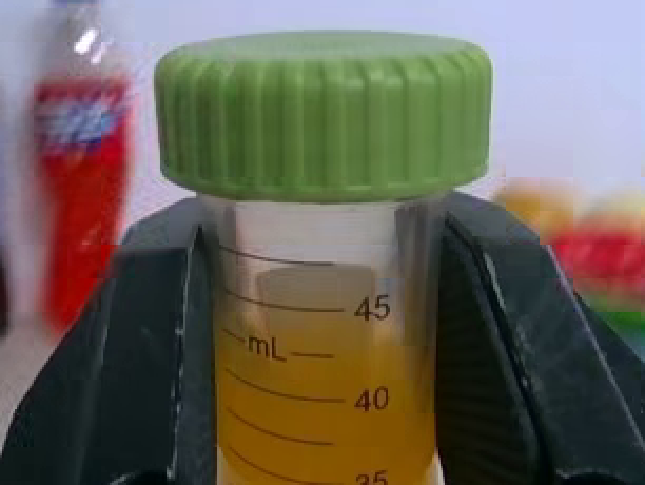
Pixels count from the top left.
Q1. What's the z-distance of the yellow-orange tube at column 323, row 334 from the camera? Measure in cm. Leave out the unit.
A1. 8.5

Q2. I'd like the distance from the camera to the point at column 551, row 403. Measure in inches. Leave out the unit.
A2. 2.6

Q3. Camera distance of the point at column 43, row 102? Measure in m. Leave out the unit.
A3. 0.509

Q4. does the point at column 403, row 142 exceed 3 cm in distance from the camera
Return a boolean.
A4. True

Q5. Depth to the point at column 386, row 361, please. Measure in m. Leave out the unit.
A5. 0.087

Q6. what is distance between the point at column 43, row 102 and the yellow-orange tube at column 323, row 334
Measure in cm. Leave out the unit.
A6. 46.9

